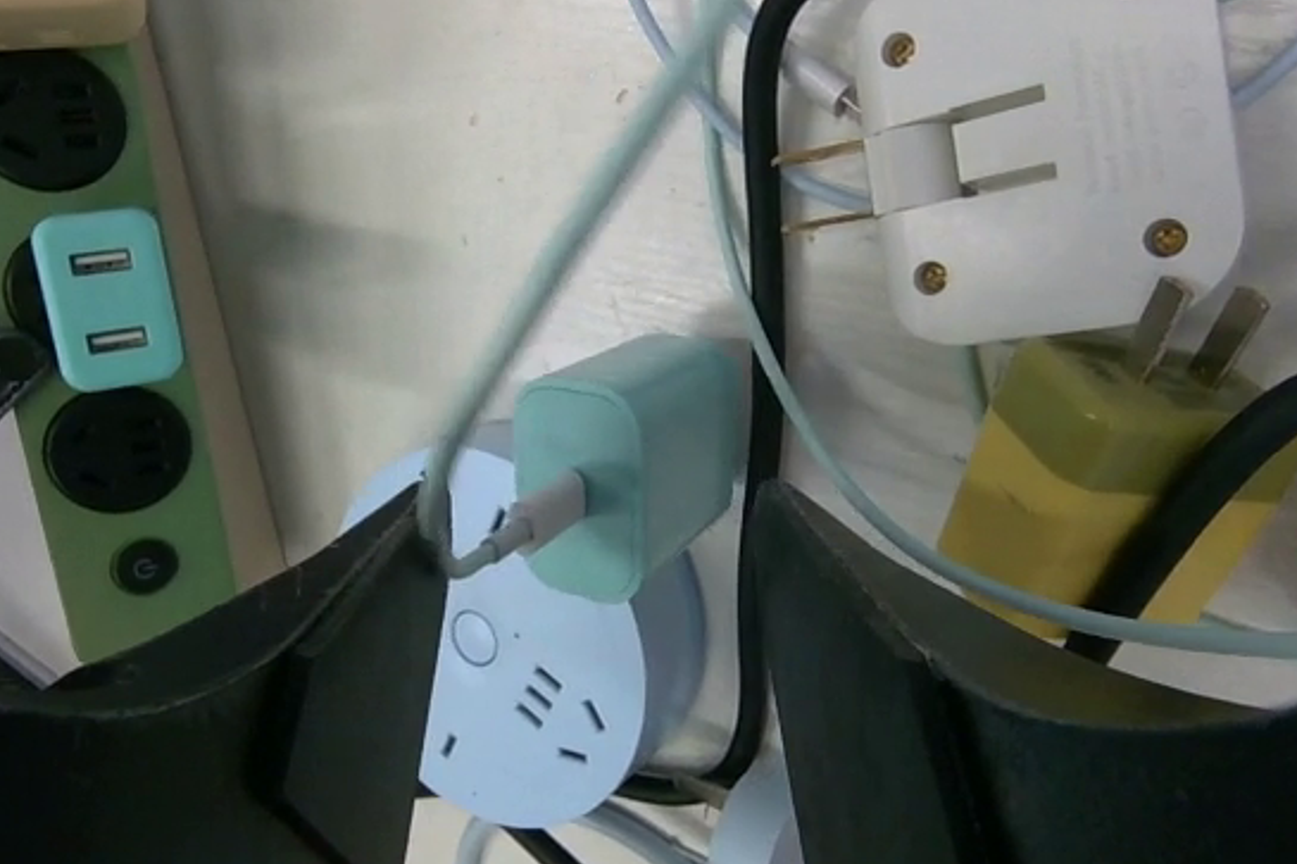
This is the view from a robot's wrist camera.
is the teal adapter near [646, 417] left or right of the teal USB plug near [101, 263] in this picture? right
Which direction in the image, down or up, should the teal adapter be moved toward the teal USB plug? up
